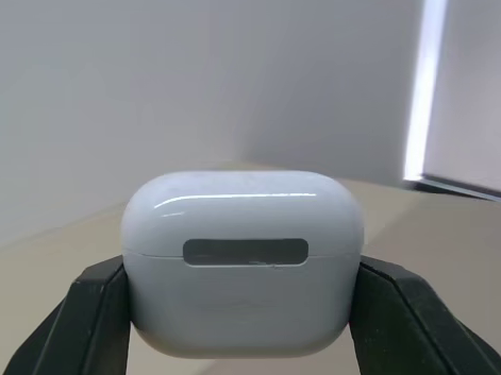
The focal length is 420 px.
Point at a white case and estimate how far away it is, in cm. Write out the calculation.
Pixel: (241, 259)
Endpoints: (124, 263), (357, 263)
Size in the image = 357 − 124 = 233 px
True size ≈ 4.8 cm
Distance from the camera = focal length × true size / size in the image = 420 × 4.8 / 233 = 8.7 cm
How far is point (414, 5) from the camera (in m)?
0.913
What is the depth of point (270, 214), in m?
0.081
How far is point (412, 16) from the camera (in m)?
0.919
